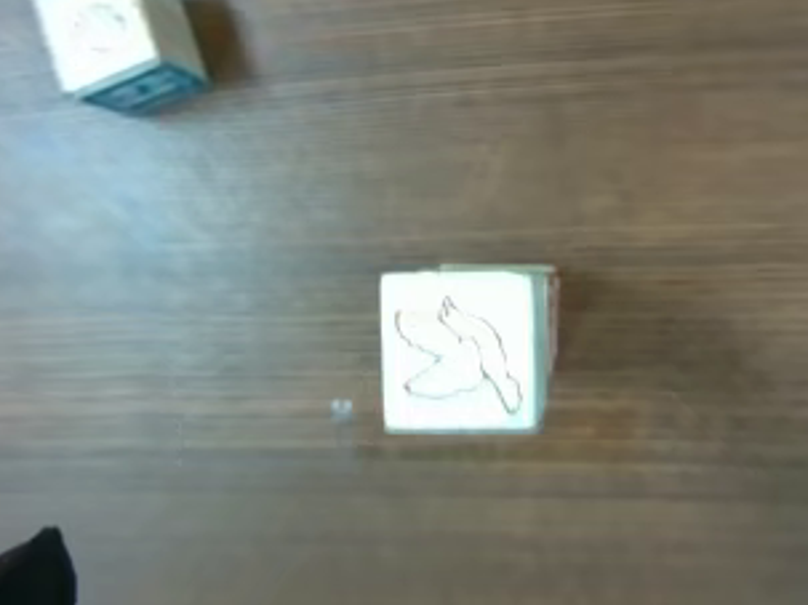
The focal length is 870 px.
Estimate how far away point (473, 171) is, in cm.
25.9
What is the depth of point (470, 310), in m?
0.16
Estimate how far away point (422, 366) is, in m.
0.17
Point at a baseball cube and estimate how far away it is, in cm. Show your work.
Pixel: (113, 11)
Edges: (55, 60), (186, 16)
Apparent size = √((186 − 55)² + (60 − 16)²) = 138 px
Actual size ≈ 3.9 cm
Depth = focal length × actual size / apparent size = 870 × 3.9 / 138 = 24.6 cm
